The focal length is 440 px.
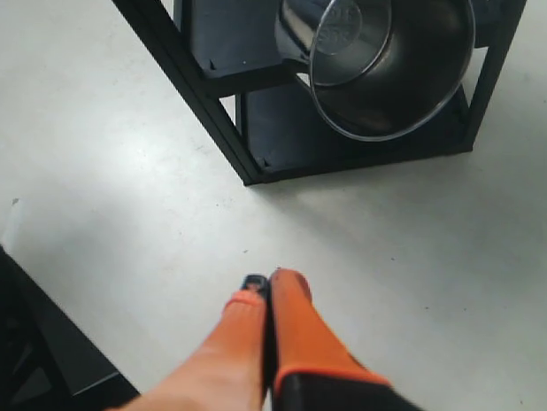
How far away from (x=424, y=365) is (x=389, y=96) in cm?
23.4

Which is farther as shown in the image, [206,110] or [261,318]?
[206,110]

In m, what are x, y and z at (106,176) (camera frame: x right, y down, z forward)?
(-0.203, -0.035, 0.532)

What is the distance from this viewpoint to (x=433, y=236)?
1.344 ft

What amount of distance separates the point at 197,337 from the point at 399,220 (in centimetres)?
22.5

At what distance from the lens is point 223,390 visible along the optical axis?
0.218 ft

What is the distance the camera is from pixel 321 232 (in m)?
0.438

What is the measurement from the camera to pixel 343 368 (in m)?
0.074

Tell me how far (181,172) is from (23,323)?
0.242 metres

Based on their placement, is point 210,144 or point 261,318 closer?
point 261,318

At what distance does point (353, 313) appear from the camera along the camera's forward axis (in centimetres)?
40.1

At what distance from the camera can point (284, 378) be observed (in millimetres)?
71

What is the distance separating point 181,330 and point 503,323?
0.949 feet

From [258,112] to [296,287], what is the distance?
424mm

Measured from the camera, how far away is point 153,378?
424 millimetres

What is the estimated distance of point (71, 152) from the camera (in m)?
0.560

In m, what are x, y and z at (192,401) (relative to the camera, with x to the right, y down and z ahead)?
(-0.011, 0.027, 0.063)

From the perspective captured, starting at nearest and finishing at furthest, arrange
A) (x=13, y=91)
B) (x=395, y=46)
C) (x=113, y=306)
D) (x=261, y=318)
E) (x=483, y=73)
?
(x=261, y=318) < (x=395, y=46) < (x=483, y=73) < (x=113, y=306) < (x=13, y=91)

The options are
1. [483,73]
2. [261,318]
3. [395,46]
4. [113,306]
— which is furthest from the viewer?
[113,306]

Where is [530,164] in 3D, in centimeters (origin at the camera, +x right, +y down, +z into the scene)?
(24.2, -3.9, 41.3)

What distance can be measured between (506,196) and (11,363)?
1.795 ft

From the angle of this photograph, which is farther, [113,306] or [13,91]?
[13,91]

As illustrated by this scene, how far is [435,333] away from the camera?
379 mm
